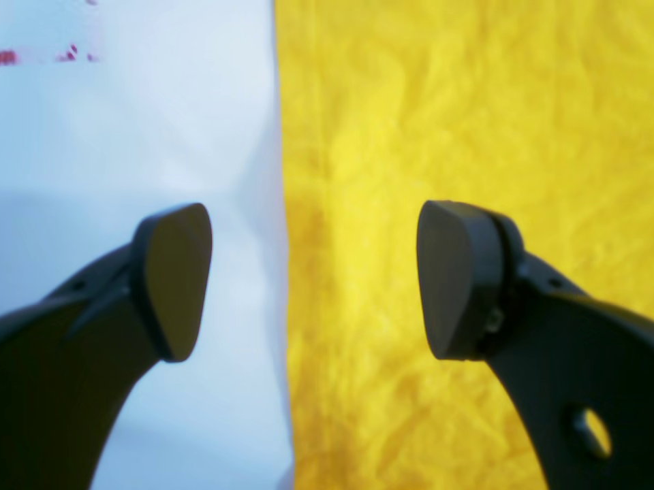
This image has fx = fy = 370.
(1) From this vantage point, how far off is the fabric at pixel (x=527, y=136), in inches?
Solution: 7.4
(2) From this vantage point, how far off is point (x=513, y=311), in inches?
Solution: 3.0
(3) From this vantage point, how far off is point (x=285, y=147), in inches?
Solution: 8.1
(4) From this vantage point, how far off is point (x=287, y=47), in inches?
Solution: 8.0
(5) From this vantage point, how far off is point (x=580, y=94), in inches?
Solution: 7.2
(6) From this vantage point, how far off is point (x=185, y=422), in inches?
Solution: 8.6
